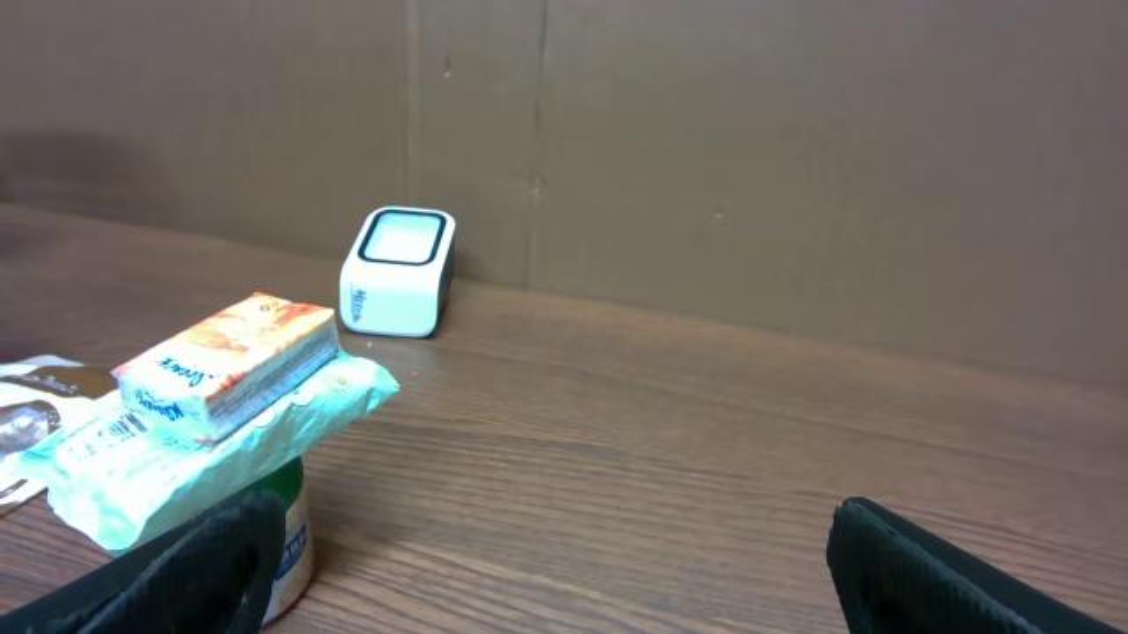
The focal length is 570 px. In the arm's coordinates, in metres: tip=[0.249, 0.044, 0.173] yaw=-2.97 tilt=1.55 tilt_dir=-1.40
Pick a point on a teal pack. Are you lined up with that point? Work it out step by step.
Teal pack: pixel (131, 478)
Going straight down, the gripper lands: below the picture
Gap right in the picture ≈ -0.148 m
Gap up in the picture ≈ 0.088 m
Picture right, in the arm's axes = (cos(yaw), sin(yaw)) = (cos(-2.97), sin(-2.97)) = (-0.985, -0.171)
Picture up, in the arm's axes = (-sin(yaw), cos(yaw)) = (0.171, -0.985)
Move = gap right × picture right + gap up × picture up = -0.148 × (-0.985, -0.171) + 0.088 × (0.171, -0.985) = (0.161, -0.061) m
Target = tip + move = (0.249, 0.044) + (0.161, -0.061) = (0.410, -0.017) m
Distance to move = √(0.161² + (-0.061)²) = 0.172 m
Lined up (within 0.02 m)? 0.172 ≥ 0.02, so no
